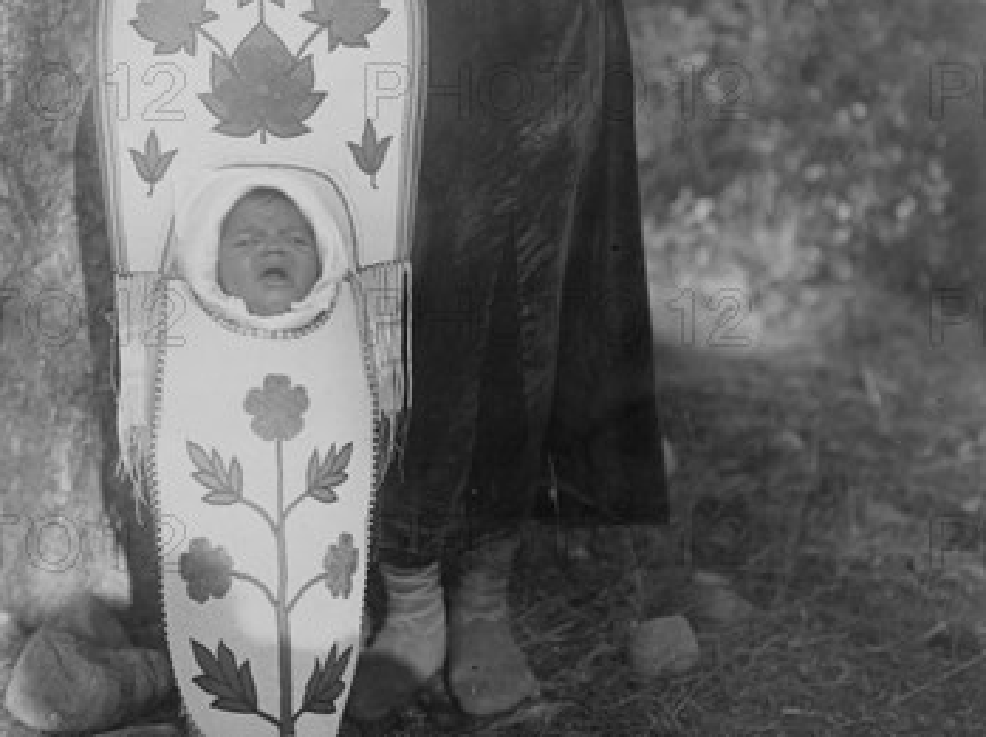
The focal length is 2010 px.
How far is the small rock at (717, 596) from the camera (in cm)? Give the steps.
Endpoints: (690, 605), (751, 605)
Real size: about 10.8 cm
Size in the image = 751 - 690 = 61 px
Depth = focal length * real size / size in the image = 2010 * 10.8 / 61 = 355.9 cm
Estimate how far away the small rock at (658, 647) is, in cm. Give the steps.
Endpoints: (627, 647), (698, 647)
Real size: about 11.9 cm
Size in the image = 698 - 627 = 71 px
Depth = focal length * real size / size in the image = 2010 * 11.9 / 71 = 336.9 cm
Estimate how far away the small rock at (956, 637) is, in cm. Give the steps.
Endpoints: (925, 635), (982, 650)
Real size: about 10.3 cm
Size in the image = sqrt((982 - 925)^2 + (650 - 635)^2) = 59 px
Depth = focal length * real size / size in the image = 2010 * 10.3 / 59 = 350.9 cm
